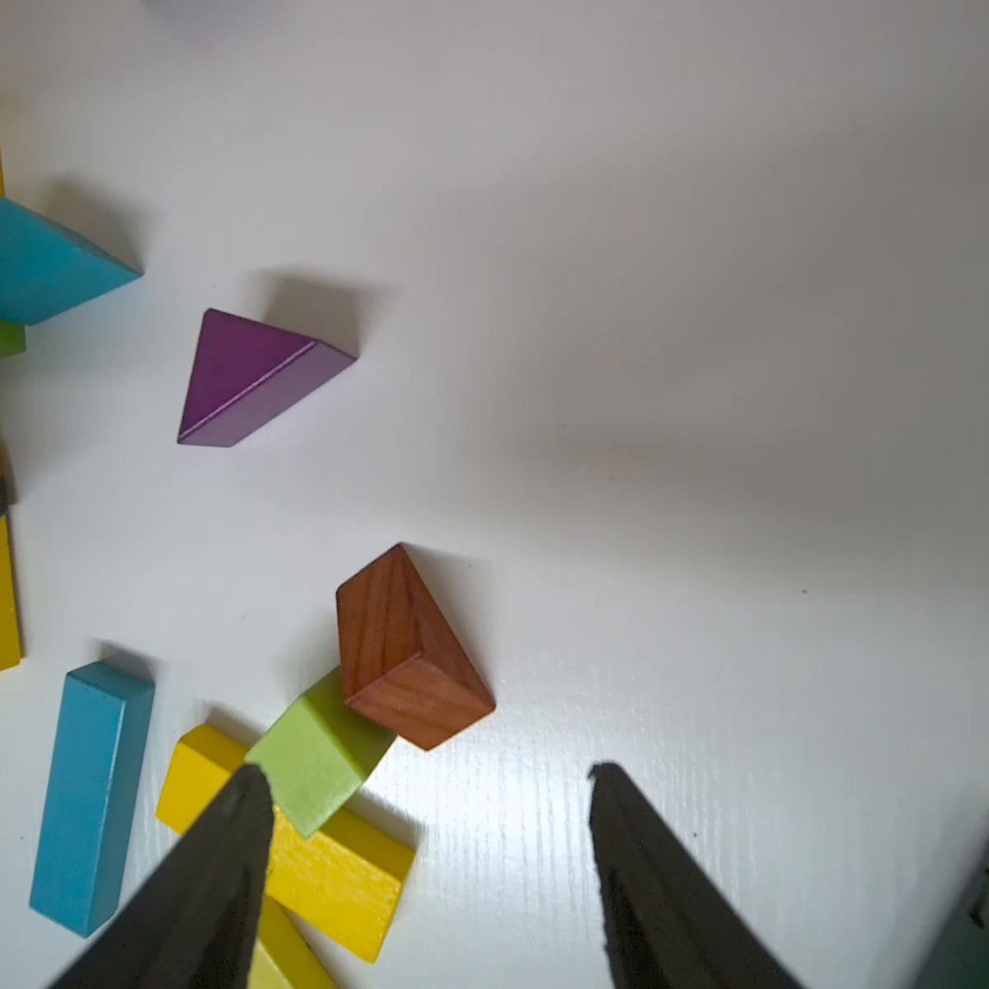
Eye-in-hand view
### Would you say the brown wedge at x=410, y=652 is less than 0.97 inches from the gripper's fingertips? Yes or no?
no

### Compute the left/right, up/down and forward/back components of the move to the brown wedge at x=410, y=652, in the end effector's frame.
left: 0.1 inches / down: 0.8 inches / forward: 2.3 inches

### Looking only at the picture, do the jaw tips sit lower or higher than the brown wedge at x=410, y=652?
lower

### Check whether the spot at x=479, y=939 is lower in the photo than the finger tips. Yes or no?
yes

